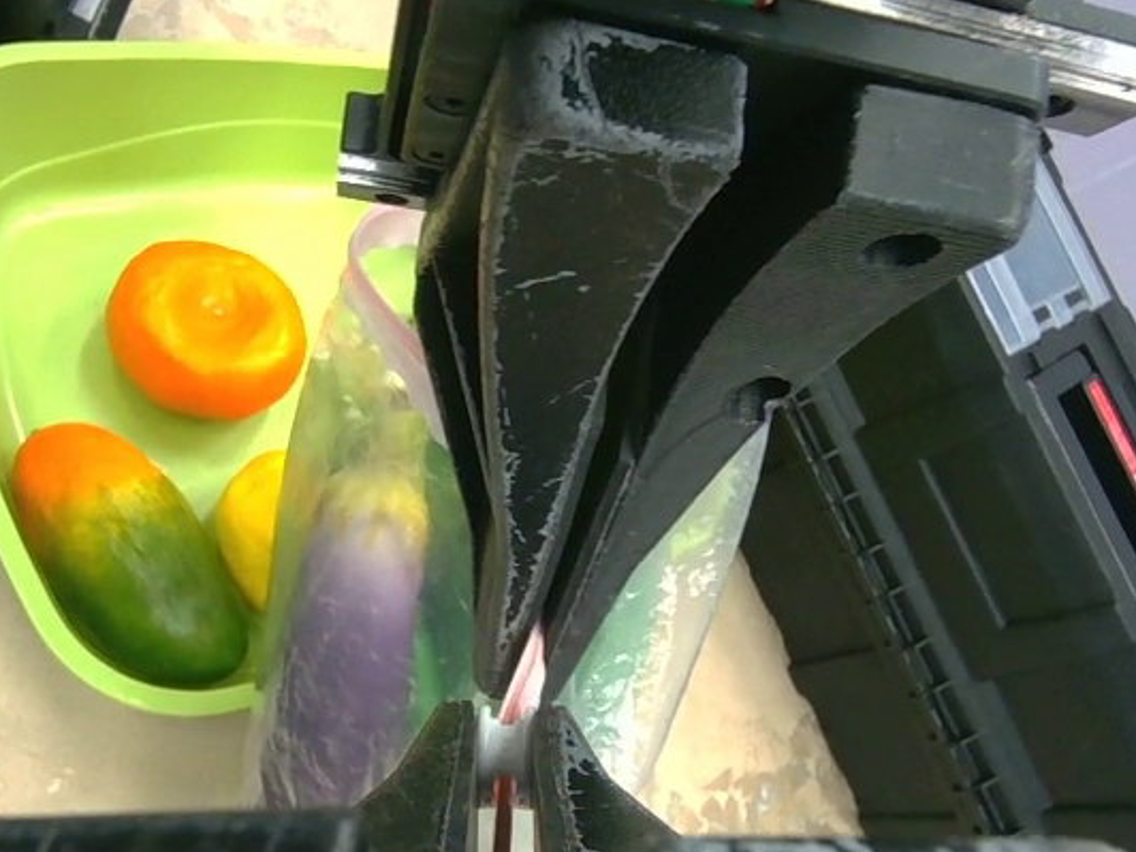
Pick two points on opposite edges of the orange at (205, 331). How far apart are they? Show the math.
Real size ≈ 7.7 cm
Endpoints: (178, 413), (233, 247)
Size in the image = √((233 - 178)² + (413 - 247)²) = 175 px
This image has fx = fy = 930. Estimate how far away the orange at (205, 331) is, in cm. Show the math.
Depth = focal length · real size / size in the image = 930 · 7.7 / 175 = 40.9 cm
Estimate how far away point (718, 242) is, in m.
0.11
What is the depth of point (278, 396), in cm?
41.5
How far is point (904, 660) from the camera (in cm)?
48.9
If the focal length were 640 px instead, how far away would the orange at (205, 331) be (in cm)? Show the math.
Depth = focal length · real size / size in the image = 640 · 7.7 / 175 = 28.2 cm
